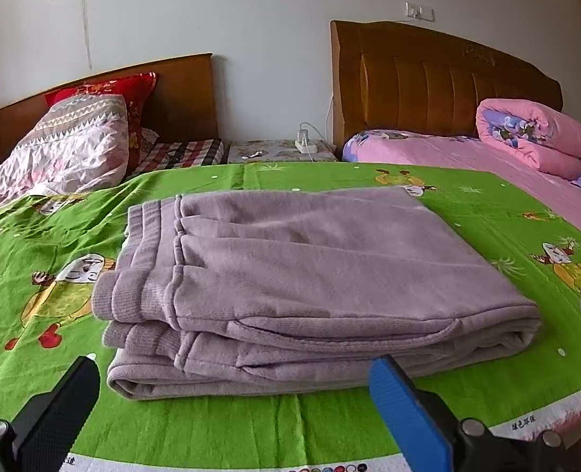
Q1. Distance of the spot at (499, 394) from the lens in metres?
A1. 0.18

Q2. What depth would a depth sensor at the camera report for the spot at (350, 47) in metres?
A2. 1.43

Q3. Is the spot at (11, 87) less than 3 meters out from the lens? Yes or no?
A3. yes

Q4. Hey, which is nearer the camera, the spot at (24, 169) or the spot at (222, 151)?
A4. spot at (24, 169)

Q5. How far into the scene is the spot at (158, 467), counting from the camera in metres?
A5. 0.14

